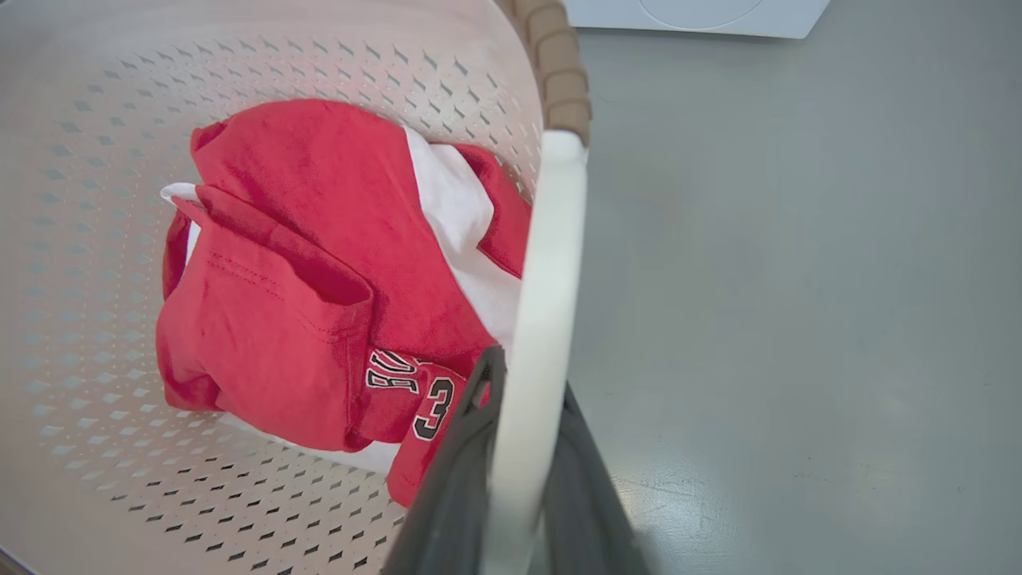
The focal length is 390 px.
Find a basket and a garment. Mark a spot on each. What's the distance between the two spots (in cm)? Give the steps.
Basket: pixel (147, 489), depth ≈ 18.5 cm
Garment: pixel (324, 336), depth ≈ 16.2 cm
Difference in the image plane ≈ 12.8 cm
Depth difference = 18.5 - 16.2 = 2.3 cm
Total distance = sqrt(difference in the image plane^2 + depth difference^2) = sqrt(12.8^2 + 2.3^2) = 13.0 cm
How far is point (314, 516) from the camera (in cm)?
18.8
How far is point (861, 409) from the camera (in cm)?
19.4
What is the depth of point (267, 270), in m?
0.168
